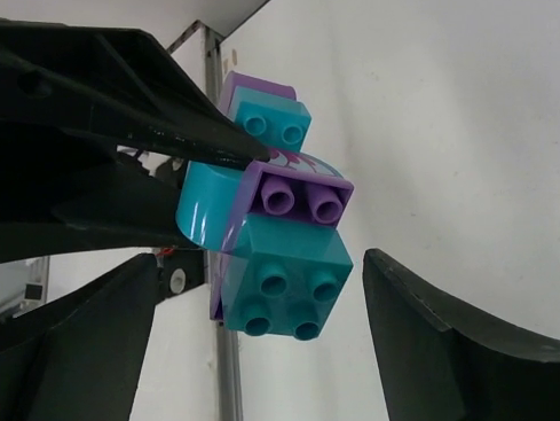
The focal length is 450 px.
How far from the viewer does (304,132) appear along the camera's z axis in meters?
0.192

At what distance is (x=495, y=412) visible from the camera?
2.42 inches

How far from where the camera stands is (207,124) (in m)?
0.172

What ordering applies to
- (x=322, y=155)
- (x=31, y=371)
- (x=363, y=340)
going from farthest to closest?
1. (x=322, y=155)
2. (x=363, y=340)
3. (x=31, y=371)

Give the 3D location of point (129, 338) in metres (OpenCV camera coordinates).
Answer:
(-0.040, 0.034, 0.121)

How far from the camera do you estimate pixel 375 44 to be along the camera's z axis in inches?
17.11

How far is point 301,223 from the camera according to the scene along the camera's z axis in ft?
0.477

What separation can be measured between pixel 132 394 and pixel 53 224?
0.244 ft

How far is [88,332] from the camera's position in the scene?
9.5 centimetres

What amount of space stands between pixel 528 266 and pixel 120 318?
27.1 cm

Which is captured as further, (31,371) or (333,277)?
(333,277)

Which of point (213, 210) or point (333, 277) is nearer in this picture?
point (333, 277)

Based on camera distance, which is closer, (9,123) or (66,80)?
(66,80)

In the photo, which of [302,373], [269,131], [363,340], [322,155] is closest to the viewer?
[269,131]

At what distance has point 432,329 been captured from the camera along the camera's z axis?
0.279ft

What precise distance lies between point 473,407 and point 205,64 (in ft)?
2.077

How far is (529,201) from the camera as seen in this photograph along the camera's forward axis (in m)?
0.304

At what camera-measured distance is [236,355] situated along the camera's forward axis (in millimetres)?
463

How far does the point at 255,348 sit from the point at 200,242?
0.987 feet

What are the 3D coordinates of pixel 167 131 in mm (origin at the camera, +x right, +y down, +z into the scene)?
(-39, -27, 155)

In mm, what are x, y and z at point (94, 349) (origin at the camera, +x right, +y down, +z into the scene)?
(-40, 30, 98)

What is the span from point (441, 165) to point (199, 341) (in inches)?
12.51

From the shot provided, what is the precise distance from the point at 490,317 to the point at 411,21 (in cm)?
38.3
